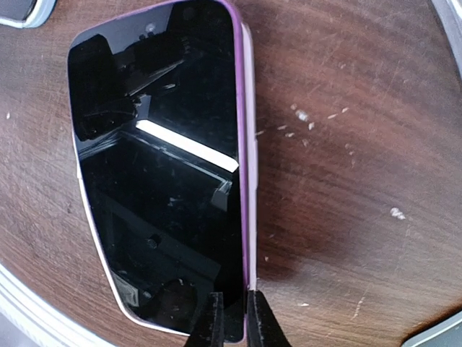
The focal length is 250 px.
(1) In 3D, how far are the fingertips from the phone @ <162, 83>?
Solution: 89 millimeters
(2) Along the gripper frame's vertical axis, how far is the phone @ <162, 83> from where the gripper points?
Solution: 83 millimeters up
